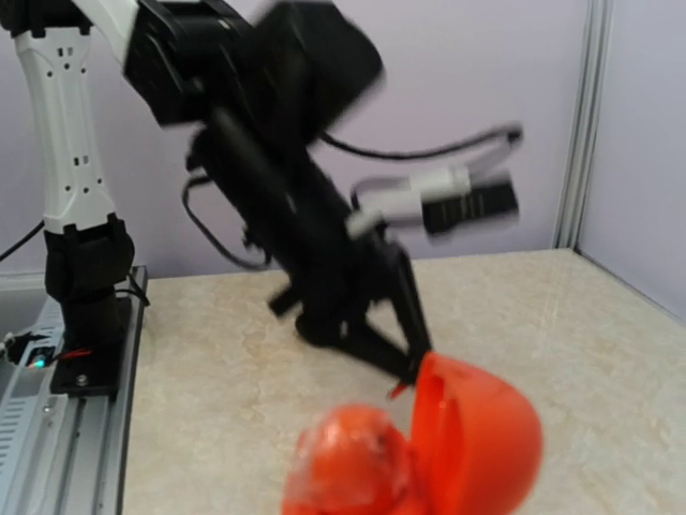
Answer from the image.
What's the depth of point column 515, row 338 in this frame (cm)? approx. 64.1 cm
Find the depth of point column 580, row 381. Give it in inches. approx. 22.0 in
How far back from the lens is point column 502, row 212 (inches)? approx. 11.4 in
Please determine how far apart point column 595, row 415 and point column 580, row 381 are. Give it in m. approx. 0.059 m
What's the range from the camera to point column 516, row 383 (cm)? approx. 55.6 cm
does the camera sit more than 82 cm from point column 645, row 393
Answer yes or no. no
